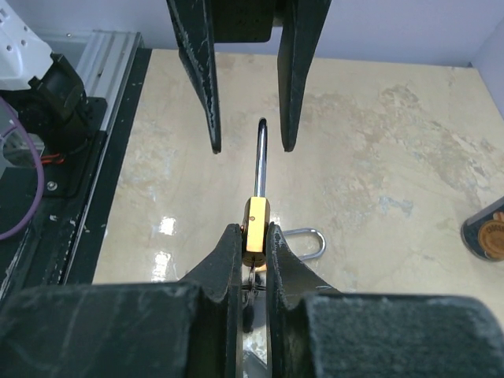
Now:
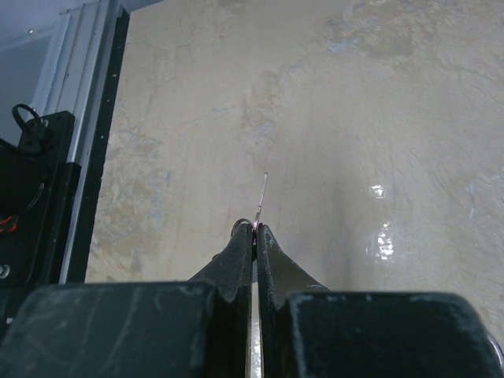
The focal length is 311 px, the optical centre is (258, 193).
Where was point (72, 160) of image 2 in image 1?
[104, 129]
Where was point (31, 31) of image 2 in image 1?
[68, 35]
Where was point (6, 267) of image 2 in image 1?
[55, 183]
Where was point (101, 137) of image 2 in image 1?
[122, 120]
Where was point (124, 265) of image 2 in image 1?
[142, 195]
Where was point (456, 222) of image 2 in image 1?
[317, 195]
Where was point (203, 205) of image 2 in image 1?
[197, 170]
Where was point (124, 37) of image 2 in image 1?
[145, 62]
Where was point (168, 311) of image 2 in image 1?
on the gripper
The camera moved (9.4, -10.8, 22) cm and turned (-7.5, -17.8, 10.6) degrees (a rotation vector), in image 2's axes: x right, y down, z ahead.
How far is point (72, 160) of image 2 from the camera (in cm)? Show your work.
Same point in image 1: (104, 129)
Lens distortion: small
Corrected for the turn = (104, 129) rotated by (7.5, 17.8, -10.6) degrees = (197, 113)
Parallax in x = 197 - 72 = 125 px
Pixels from centre = 197 - 258 = -61 px
Depth = (focal length * move right - pixels from centre * move ahead) / parallax = (311 * 9.4 - (-61) * 22) / 125 = (2923.4 - (-1342)) / 125 = 4265.4 / 125 = 34.1 cm
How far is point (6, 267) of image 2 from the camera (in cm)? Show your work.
Same point in image 1: (55, 183)
Lens distortion: small
Corrected for the turn = (55, 183) rotated by (7.5, 17.8, -10.6) degrees = (170, 171)
Parallax in x = 170 - 6 = 164 px
Pixels from centre = 170 - 258 = -88 px
Depth = (focal length * move right - pixels from centre * move ahead) / parallax = (311 * 9.4 - (-88) * 22) / 164 = (2923.4 - (-1936)) / 164 = 4859.4 / 164 = 29.6 cm
